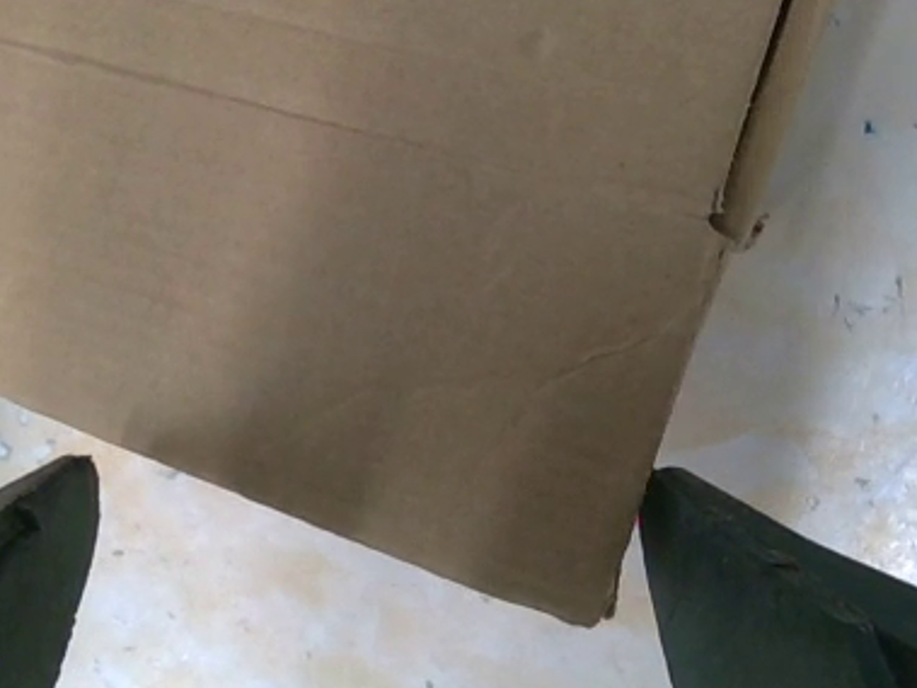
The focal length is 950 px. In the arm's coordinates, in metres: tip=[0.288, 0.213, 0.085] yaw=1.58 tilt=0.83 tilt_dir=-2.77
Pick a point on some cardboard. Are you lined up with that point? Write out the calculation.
Cardboard: at (277, 127)
Where the gripper would land if it went straight down: (358, 492)
Error right in the image: about -0.013 m
Error up in the image: about 0.056 m
Image right, in the arm's axes = (cos(yaw), sin(yaw)) = (cos(1.58), sin(1.58)) = (-0.009, 1.000)
Image up, in the arm's axes = (-sin(yaw), cos(yaw)) = (-1.000, -0.009)
Move = error right * image right + error up * image up = -0.013 * (-0.009, 1.000) + 0.056 * (-1.000, -0.009) = (-0.056, -0.014) m
Goal = tip + move = (0.288, 0.213) + (-0.056, -0.014) = (0.232, 0.199) m
Length of the move = sqrt((-0.056)^2 + (-0.014)^2) = 0.058 m
Lined up (within 0.02 m)? 0.058 >= 0.02, so no
